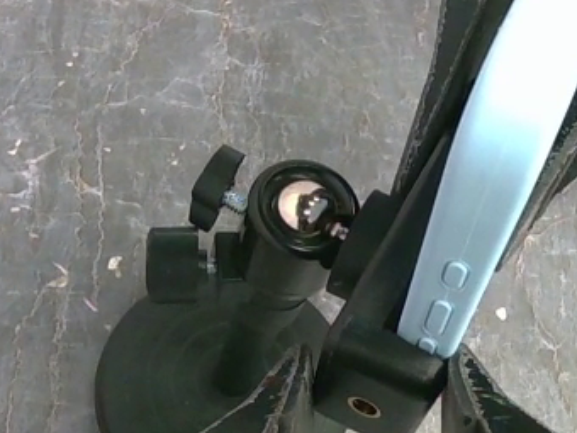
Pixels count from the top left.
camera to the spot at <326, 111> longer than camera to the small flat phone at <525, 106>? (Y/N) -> Y
